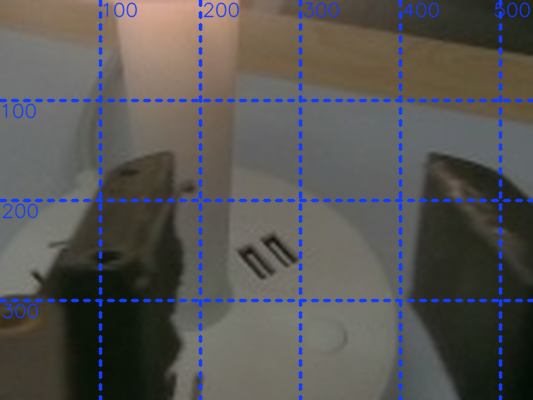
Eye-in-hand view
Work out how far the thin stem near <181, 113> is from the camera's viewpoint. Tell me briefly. 131 millimeters, roughly.
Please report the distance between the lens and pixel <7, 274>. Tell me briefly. Pixel <7, 274> sits about 188 millimeters away.
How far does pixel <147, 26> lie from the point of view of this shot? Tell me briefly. It's 118 millimeters away.
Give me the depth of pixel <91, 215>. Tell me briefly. Roughly 83 millimeters.
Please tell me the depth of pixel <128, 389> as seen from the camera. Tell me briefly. Depth: 76 millimeters.
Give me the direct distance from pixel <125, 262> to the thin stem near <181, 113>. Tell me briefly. Around 62 millimeters, point to point.
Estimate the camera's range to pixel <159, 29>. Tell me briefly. Maybe 118 millimeters.
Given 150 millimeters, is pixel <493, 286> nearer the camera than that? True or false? True.
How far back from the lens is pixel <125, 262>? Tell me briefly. Around 73 millimeters.
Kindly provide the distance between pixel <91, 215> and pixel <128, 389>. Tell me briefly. It's about 21 millimeters.
